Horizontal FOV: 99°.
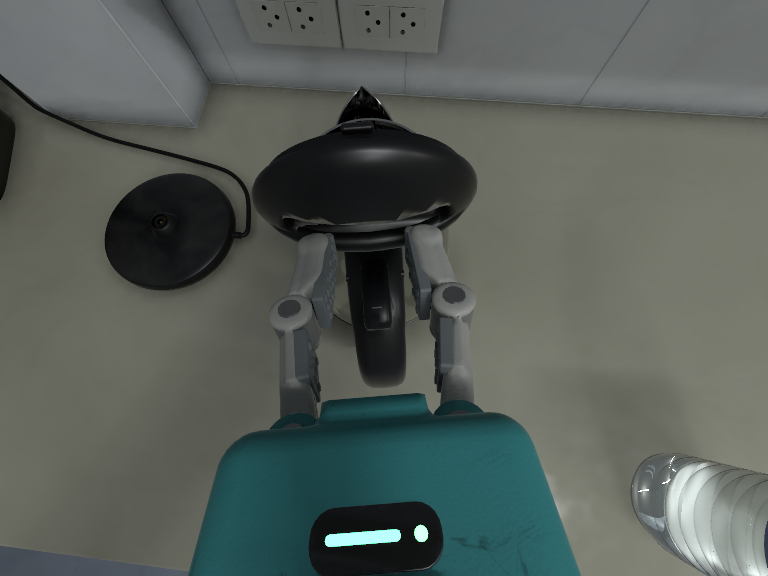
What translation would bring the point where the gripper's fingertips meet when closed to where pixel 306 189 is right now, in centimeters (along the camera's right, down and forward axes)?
(-2.1, -2.3, -1.3)

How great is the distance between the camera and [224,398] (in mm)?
365

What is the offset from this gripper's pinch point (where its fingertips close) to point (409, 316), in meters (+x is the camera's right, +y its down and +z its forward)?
(0.031, 0.038, 0.217)

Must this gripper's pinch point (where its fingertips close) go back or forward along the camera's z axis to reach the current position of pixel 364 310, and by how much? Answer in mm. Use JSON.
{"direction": "forward", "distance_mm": 60}

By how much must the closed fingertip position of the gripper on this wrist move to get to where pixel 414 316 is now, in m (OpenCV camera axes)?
(0.037, 0.040, 0.231)

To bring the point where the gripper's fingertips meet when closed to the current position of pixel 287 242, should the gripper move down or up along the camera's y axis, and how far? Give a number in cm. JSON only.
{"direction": "up", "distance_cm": 4.9}

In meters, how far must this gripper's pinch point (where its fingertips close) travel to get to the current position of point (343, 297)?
0.17

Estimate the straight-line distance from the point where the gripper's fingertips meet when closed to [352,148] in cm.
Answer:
4.0

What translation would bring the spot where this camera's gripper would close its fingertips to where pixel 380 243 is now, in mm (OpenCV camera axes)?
(3, -10, 18)

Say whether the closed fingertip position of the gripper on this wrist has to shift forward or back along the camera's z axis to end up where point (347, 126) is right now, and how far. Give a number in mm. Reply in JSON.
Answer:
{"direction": "back", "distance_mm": 20}

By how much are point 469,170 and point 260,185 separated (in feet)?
0.24

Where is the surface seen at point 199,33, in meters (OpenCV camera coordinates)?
(-0.240, -0.330, 0.423)

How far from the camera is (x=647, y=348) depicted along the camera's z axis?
371 mm

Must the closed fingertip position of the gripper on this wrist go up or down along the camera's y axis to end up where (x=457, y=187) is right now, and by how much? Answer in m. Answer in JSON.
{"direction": "up", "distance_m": 0.027}

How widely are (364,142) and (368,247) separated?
4.9cm

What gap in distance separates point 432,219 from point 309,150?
0.06 meters

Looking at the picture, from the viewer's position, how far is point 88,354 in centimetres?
38.2

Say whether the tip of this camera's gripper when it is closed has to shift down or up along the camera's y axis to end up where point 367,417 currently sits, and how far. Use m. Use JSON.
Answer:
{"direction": "down", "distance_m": 0.034}

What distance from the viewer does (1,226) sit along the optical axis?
43.2cm

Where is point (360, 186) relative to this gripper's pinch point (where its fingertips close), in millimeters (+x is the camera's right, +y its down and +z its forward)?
(-3, -24, -15)
